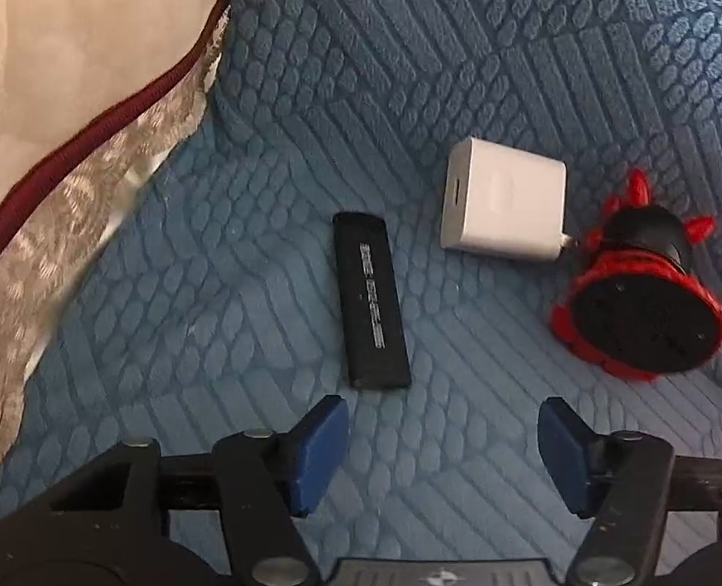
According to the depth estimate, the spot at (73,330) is 180 mm from the camera.
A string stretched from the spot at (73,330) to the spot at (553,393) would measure 195 mm.
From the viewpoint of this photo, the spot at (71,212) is 174 mm away.
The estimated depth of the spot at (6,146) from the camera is 122 mm.
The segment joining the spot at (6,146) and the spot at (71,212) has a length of 53 mm.
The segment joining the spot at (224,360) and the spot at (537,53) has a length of 180 mm.
